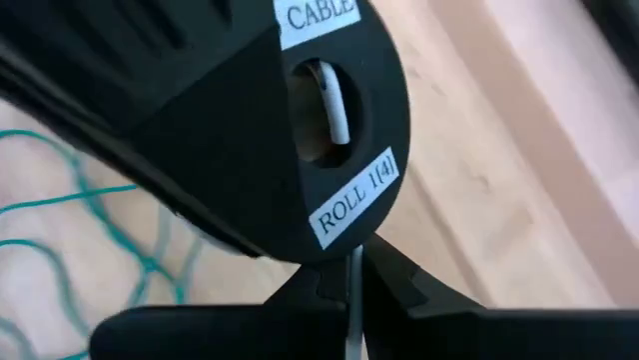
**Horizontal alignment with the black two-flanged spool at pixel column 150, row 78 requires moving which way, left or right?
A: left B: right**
A: left

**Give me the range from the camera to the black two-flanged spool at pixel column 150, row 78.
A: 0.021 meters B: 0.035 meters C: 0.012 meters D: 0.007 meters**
B: 0.035 meters

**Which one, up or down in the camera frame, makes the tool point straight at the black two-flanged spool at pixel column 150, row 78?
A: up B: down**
A: up

